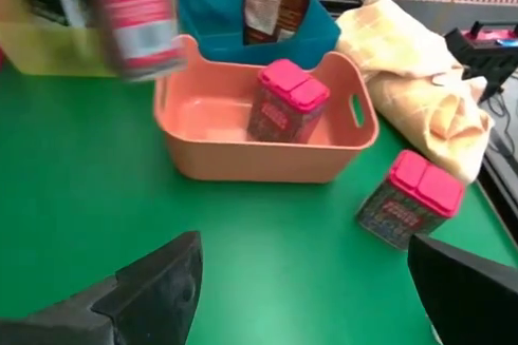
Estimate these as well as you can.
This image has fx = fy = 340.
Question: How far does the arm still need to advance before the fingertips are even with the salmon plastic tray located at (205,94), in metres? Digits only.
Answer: 0.319

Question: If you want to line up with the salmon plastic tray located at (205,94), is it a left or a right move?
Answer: left

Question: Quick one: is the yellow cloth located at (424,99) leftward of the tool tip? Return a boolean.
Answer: False

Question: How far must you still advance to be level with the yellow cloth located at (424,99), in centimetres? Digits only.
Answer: 33.3

